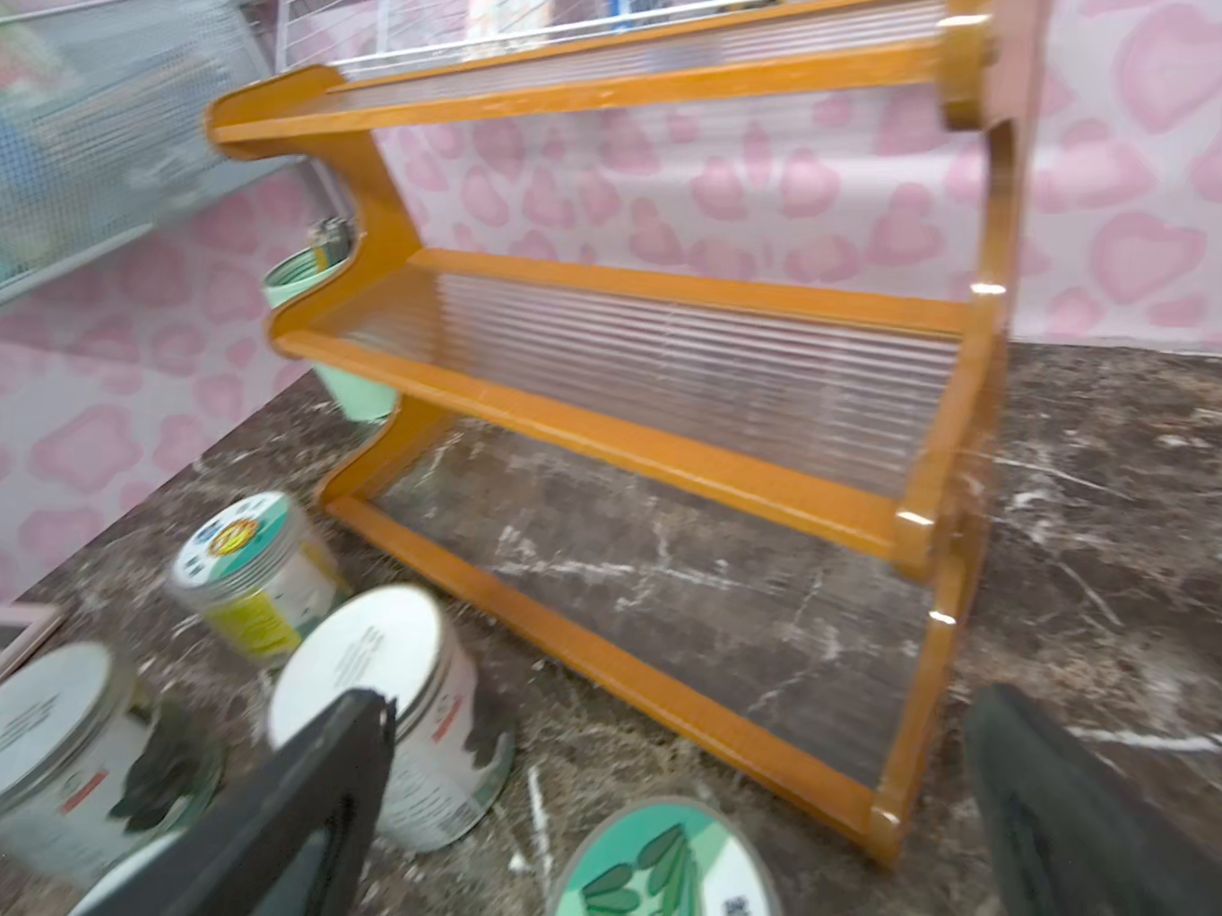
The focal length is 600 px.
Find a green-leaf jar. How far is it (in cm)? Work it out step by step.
Pixel: (663, 865)
Opposite edges: (572, 855), (758, 855)
Apparent size = 758 − 572 = 186 px
True size ≈ 6.8 cm
Depth = focal length × true size / apparent size = 600 × 6.8 / 186 = 21.9 cm
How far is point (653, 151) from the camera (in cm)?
61.1
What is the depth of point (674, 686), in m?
0.333
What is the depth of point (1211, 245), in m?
0.453
